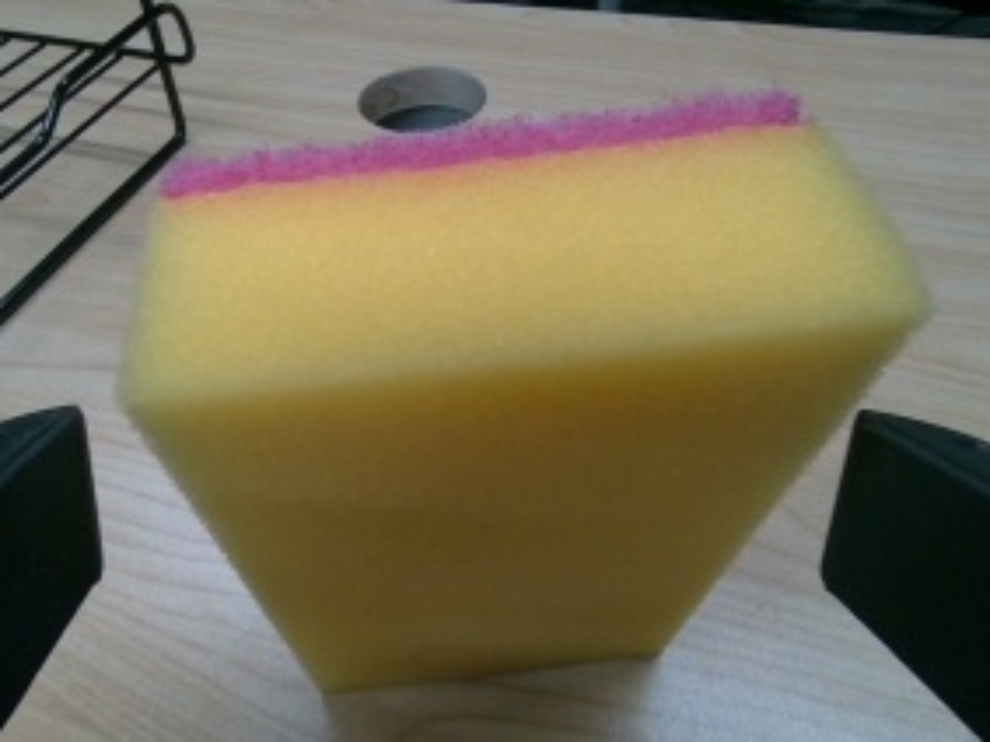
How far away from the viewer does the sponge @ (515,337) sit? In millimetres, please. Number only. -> 64
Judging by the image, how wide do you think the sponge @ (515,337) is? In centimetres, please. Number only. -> 6.7
